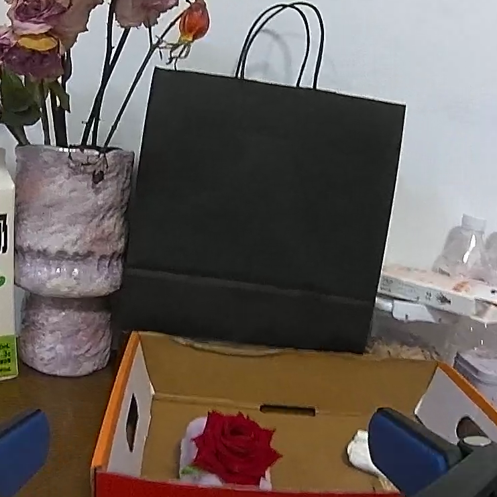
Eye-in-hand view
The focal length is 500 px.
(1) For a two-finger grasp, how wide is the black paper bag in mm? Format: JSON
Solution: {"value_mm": 248}
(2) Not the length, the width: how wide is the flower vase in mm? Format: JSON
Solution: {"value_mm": 108}
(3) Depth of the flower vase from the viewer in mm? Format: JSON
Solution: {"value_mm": 448}
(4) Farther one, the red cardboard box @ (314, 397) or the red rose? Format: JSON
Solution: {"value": "red cardboard box"}
